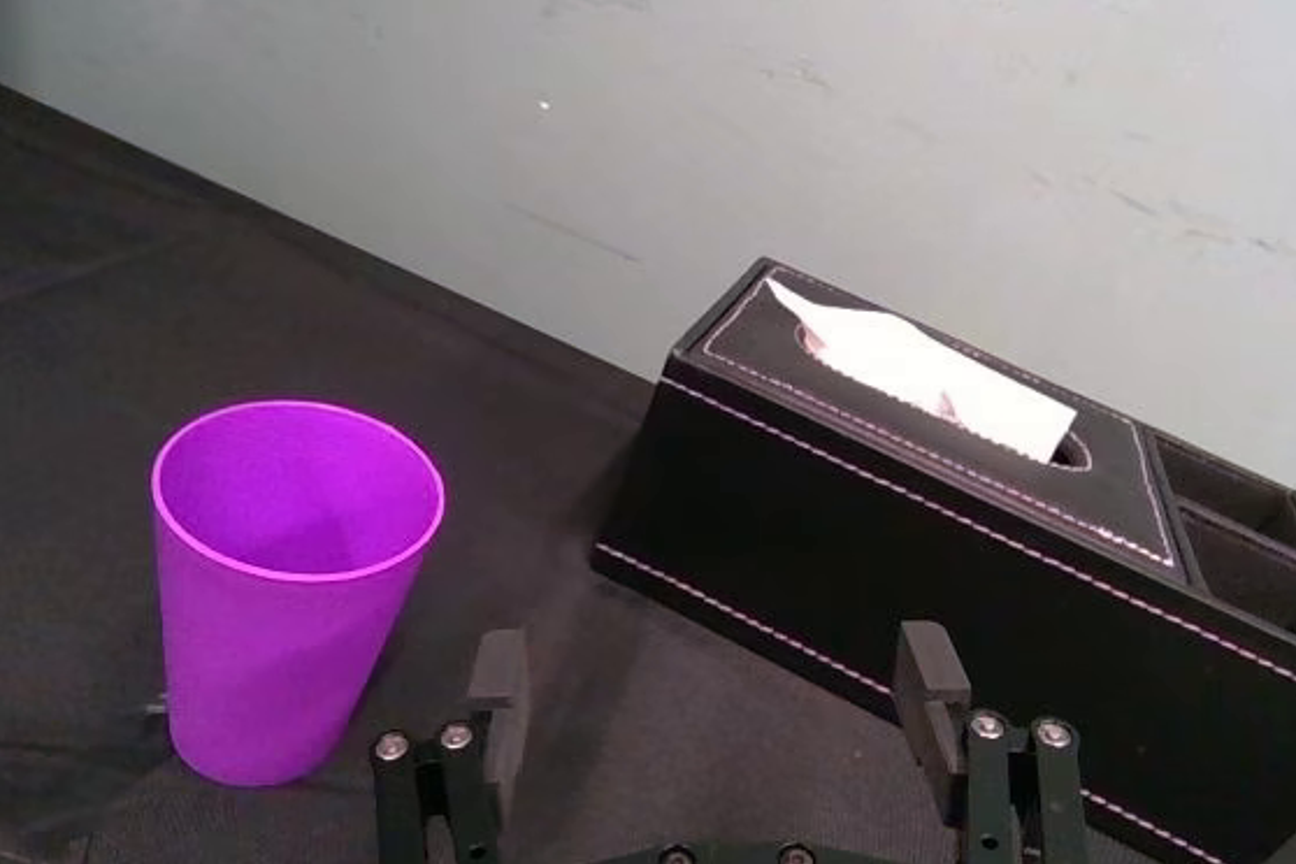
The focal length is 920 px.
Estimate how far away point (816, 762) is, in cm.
29.3
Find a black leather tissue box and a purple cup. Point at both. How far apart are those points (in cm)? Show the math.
Black leather tissue box: at (1127, 586), depth ~ 27.0 cm
Purple cup: at (298, 509), depth ~ 24.9 cm
Gap across the image ~ 23.9 cm
Depth gap = 27.0 - 24.9 = 2.1 cm
Straight-line distance = sqrt(gap across the image**2 + depth gap**2) = sqrt(23.9**2 + 2.1**2) = 24.0 cm
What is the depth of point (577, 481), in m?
0.382
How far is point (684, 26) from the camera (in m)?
0.657
